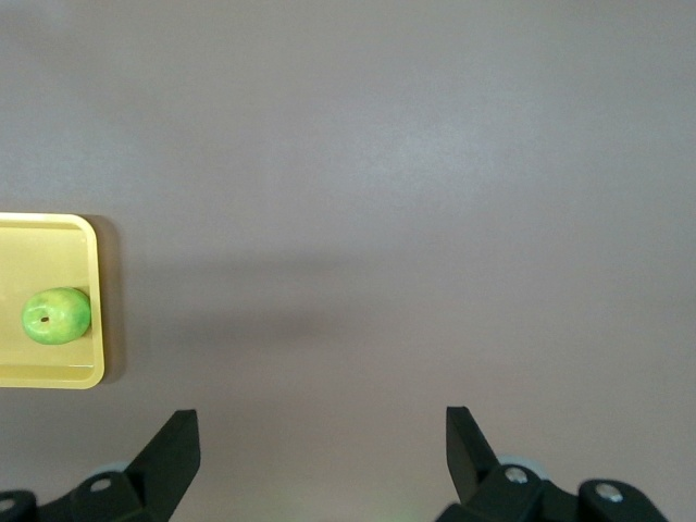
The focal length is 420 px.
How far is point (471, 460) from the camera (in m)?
0.116
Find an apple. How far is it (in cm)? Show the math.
Pixel: (57, 315)
Edges: (56, 288), (56, 344)
Size in the image = 344 - 288 = 56 px
True size ≈ 7.7 cm
Distance from the camera = focal length × true size / size in the image = 420 × 7.7 / 56 = 57.8 cm
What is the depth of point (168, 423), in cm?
13.9
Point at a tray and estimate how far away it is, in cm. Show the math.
Pixel: (47, 249)
Edges: (52, 214), (52, 387)
Size in the image = 387 - 214 = 173 px
True size ≈ 26.3 cm
Distance from the camera = focal length × true size / size in the image = 420 × 26.3 / 173 = 63.8 cm
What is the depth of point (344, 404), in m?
0.659
